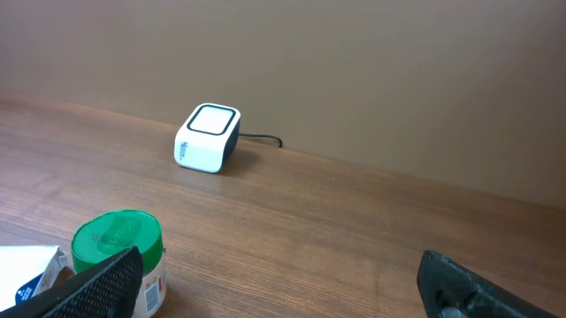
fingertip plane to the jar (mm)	118
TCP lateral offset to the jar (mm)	132 left
